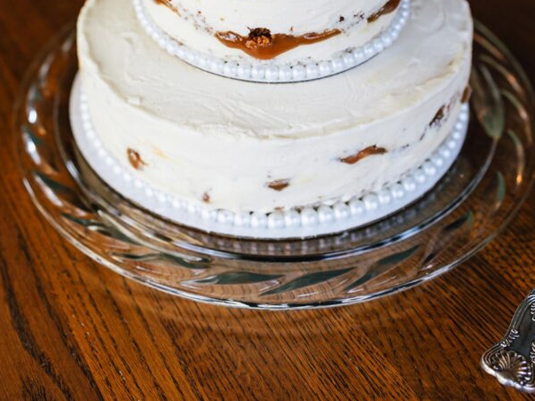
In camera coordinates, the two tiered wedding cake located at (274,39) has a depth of 653 millimeters.
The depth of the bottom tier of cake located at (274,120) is 649 millimeters.
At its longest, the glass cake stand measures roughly 283 millimeters.
